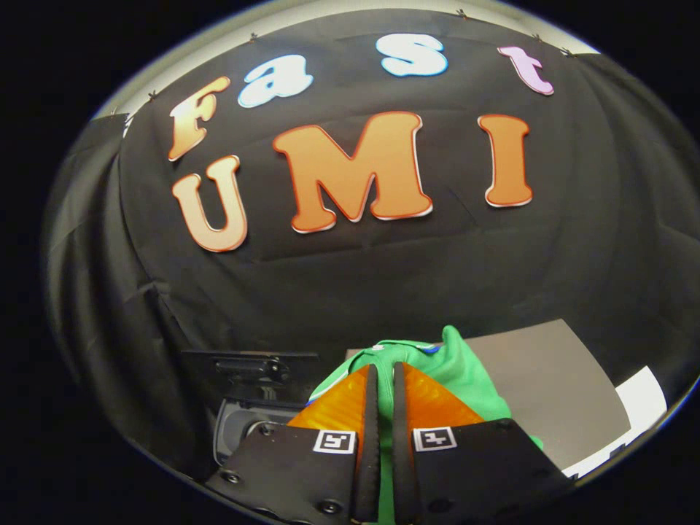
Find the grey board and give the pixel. (547, 394)
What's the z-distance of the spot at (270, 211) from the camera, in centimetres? 61.6 centimeters
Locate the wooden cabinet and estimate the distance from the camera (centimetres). wooden cabinet not found
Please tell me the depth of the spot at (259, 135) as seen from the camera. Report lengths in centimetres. 52.5 centimeters
